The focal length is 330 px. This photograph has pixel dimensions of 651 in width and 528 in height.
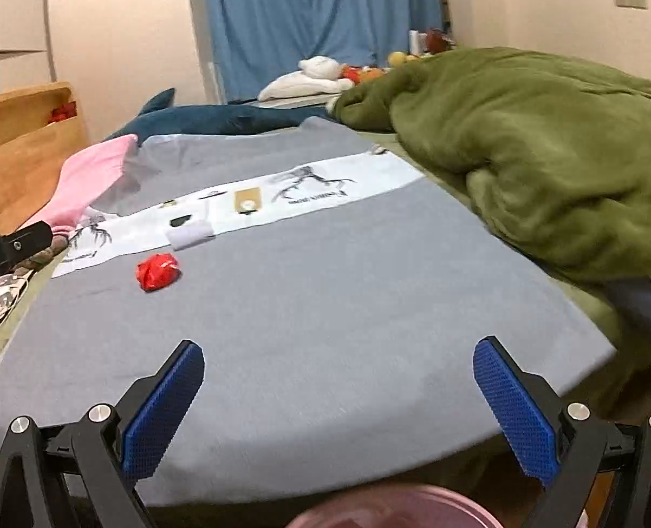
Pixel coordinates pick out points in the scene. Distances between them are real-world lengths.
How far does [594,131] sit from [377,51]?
1870mm

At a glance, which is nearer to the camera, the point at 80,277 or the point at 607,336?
the point at 607,336

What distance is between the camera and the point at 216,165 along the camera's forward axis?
1.068m

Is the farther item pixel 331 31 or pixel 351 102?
pixel 331 31

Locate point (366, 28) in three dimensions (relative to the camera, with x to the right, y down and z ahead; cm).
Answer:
(24.8, -149.7, 171.8)

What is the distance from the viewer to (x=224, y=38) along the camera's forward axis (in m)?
1.685

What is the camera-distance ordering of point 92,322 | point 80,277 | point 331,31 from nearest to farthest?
point 92,322, point 80,277, point 331,31

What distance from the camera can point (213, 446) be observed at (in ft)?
0.868

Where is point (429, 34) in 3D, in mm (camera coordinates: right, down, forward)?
(561, -1251, 1436)

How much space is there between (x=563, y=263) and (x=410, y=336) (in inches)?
8.31

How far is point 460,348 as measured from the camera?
0.999 feet

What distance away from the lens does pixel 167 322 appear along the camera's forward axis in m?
0.416

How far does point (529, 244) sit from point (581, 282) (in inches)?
3.38

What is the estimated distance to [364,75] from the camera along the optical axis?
1.580 m

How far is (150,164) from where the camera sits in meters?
1.126

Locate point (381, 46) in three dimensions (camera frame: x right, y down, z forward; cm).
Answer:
(34.7, -139.4, 178.7)

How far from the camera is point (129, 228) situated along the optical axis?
0.711 m

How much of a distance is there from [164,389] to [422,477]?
0.324 m

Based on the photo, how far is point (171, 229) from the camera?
667mm

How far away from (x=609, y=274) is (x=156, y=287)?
0.634m

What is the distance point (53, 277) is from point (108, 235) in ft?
0.599

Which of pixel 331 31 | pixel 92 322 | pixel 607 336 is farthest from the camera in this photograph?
pixel 331 31

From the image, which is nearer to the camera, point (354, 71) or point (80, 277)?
point (80, 277)
